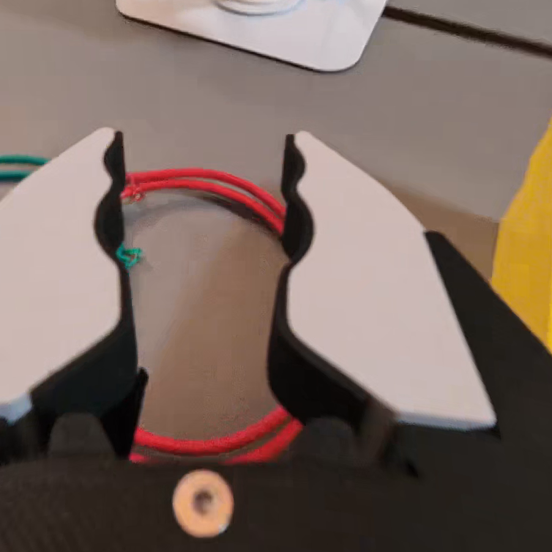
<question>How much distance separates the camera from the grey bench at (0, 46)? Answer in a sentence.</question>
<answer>By my estimate, the grey bench at (0, 46) is 35.4 centimetres from the camera.</answer>
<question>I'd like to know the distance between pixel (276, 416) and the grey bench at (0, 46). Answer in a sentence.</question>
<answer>Between pixel (276, 416) and the grey bench at (0, 46), the distance is 35.6 centimetres.</answer>
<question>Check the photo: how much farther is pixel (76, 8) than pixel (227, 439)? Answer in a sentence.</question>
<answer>The extra depth of pixel (76, 8) over pixel (227, 439) is 14.9 centimetres.</answer>
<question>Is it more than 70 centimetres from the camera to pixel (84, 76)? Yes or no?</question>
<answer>No.</answer>
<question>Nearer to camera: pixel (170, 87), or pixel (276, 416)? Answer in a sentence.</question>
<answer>Of pixel (170, 87) and pixel (276, 416), the shallower in depth is pixel (276, 416).</answer>
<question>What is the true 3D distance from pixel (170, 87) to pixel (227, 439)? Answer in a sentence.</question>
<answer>In the real scene, pixel (170, 87) and pixel (227, 439) are separated by 24.6 centimetres, point to point.</answer>
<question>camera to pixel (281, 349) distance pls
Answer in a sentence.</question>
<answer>Pixel (281, 349) lies at roughly 7.9 centimetres from the camera.</answer>
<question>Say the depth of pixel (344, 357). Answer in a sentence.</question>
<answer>The range from the camera to pixel (344, 357) is 7.7 centimetres.</answer>
